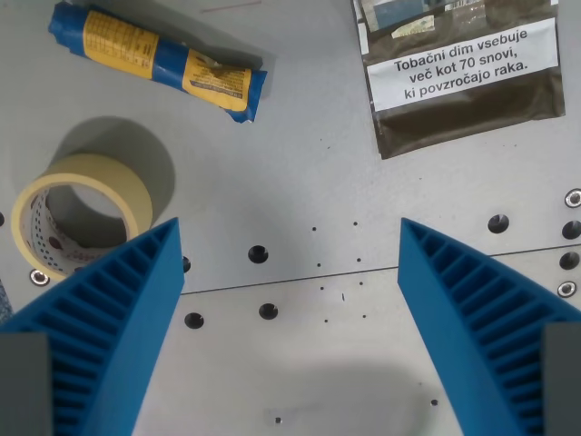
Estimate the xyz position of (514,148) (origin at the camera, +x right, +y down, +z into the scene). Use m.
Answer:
(0.179, -0.061, 0.448)

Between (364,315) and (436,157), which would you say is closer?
(436,157)

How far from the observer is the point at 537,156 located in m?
0.451

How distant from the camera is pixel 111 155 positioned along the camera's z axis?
0.446 m

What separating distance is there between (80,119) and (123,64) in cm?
7.3

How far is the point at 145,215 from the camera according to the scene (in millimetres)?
449

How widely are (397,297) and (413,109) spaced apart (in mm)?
174

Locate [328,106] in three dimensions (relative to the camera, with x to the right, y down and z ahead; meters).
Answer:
(0.027, -0.092, 0.432)

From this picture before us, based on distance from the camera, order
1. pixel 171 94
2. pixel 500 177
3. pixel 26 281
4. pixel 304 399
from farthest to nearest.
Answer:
1. pixel 304 399
2. pixel 26 281
3. pixel 500 177
4. pixel 171 94

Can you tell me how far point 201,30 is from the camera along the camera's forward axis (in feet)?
1.337

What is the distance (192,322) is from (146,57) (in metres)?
0.246

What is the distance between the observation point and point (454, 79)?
421mm

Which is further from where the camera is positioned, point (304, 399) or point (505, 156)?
point (304, 399)

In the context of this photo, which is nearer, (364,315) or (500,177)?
(500,177)

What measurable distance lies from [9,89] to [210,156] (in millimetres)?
158

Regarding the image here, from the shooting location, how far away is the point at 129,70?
0.391 m

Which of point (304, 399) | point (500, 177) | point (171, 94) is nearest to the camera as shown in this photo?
point (171, 94)

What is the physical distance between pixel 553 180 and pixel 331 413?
12.06 inches

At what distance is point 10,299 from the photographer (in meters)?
0.499

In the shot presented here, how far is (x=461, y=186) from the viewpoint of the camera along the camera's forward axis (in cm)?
46.2

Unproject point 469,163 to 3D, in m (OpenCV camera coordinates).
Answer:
(0.145, -0.050, 0.454)

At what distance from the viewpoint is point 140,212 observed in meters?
0.433

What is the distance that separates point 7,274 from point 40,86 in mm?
174
